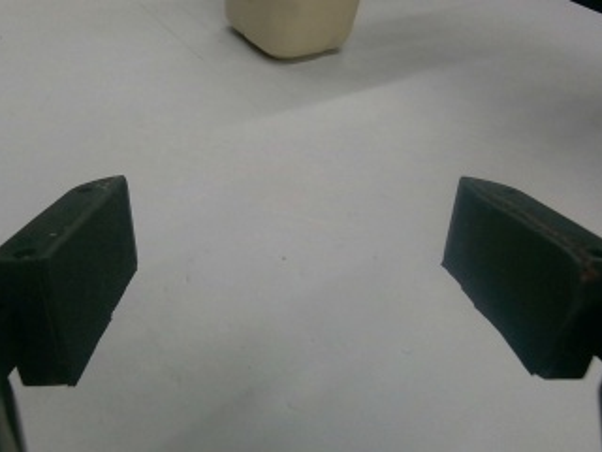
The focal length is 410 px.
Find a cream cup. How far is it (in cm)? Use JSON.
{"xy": [292, 27], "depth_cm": 27.6}
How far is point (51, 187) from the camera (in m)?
0.19
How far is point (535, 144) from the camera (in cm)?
27.8
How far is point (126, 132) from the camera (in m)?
0.22
